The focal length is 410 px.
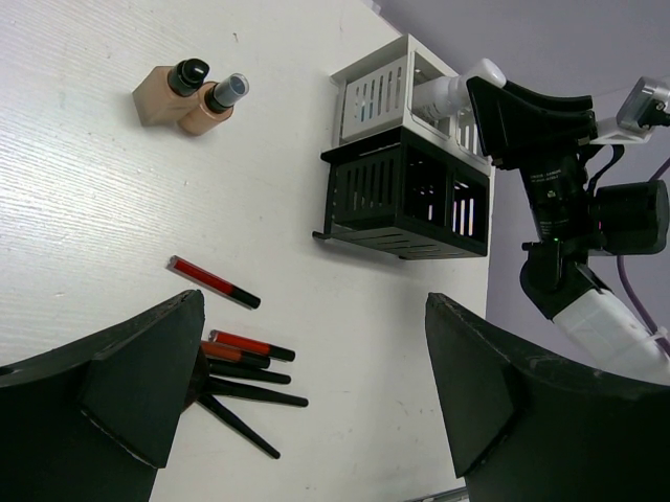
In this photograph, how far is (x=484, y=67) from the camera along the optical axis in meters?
0.414

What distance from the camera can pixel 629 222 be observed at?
406 millimetres

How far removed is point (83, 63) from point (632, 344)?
55.5cm

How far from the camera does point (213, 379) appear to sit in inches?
15.71

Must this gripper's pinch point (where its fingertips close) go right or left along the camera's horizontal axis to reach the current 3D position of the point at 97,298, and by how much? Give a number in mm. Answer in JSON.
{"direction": "left", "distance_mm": 190}

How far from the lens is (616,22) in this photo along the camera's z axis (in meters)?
0.596

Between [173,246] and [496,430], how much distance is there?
14.17 inches

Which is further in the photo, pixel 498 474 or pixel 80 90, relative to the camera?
pixel 80 90

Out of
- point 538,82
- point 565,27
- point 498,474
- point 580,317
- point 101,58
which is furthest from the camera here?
point 538,82

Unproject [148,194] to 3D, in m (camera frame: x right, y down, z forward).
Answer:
(-0.166, -0.056, 0.379)

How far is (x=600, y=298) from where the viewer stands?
411 millimetres

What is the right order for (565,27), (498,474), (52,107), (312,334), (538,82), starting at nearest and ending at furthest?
(498,474), (52,107), (312,334), (565,27), (538,82)

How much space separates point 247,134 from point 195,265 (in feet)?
0.511

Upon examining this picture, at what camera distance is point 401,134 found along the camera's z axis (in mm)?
425

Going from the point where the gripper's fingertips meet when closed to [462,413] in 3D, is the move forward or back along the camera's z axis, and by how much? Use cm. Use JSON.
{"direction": "back", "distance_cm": 4.2}

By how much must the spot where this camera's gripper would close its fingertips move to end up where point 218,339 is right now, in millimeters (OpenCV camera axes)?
(-103, 67, 259)

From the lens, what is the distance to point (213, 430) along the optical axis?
0.409 m

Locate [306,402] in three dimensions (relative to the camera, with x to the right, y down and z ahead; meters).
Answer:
(-0.024, 0.172, 0.479)

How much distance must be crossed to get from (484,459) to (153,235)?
0.355 meters

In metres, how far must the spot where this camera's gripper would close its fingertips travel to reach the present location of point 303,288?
0.344

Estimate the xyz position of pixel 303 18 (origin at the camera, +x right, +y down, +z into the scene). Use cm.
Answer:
(-3.0, -29.7, 51.1)

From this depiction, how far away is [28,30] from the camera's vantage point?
0.324 meters

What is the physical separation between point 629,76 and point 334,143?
56.2 cm

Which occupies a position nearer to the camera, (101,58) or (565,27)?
(101,58)

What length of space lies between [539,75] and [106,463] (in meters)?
0.855

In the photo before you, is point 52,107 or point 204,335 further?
point 204,335

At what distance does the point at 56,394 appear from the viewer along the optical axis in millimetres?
70
